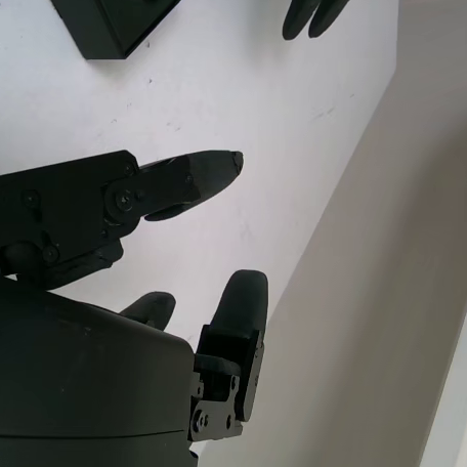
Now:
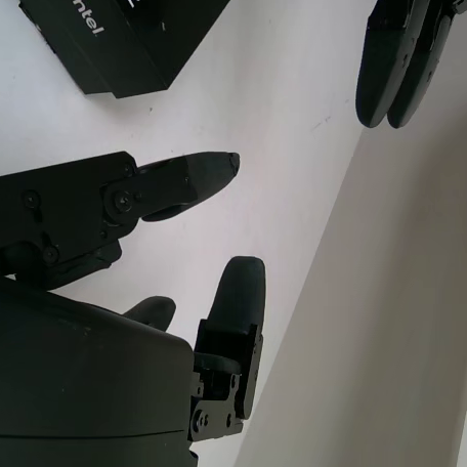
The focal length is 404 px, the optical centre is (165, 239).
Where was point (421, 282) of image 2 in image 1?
[414, 280]
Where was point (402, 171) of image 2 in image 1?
[406, 171]
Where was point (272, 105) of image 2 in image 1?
[273, 90]
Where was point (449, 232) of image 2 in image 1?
[446, 234]
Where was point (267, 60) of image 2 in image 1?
[270, 45]
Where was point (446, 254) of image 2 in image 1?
[441, 255]
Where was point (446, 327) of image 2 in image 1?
[434, 325]
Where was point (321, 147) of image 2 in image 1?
[321, 138]
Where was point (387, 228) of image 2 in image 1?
[386, 226]
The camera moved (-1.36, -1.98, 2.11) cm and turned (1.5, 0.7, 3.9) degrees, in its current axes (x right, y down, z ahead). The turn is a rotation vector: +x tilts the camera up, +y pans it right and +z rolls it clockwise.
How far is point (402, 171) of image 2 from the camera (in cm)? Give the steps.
Same point in image 1: (406, 171)
Lens distortion: small
Without the rotation = (406, 171) rotated by (-1.5, -0.7, -3.9) degrees = (394, 166)
Disparity in x = 394 − 402 = -8 px, too small to triangulate
Depth by eye ≈ 114.6 cm
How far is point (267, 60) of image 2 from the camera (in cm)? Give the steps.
Same point in image 1: (270, 45)
Lens distortion: small
Without the rotation = (270, 45) rotated by (-1.5, -0.7, -3.9) degrees = (251, 52)
Disparity in x = 251 − 267 = -16 px
Pixels from centre = 251 − 165 = 86 px
Depth = (focal length × move right − pixels from centre × move ahead) ÷ disparity = (404 × (-1.36) − 86 × 2.11) ÷ (-16) = (-549.44 − 181.46) ÷ (-16) = -730.9 ÷ (-16) = 45.7 cm
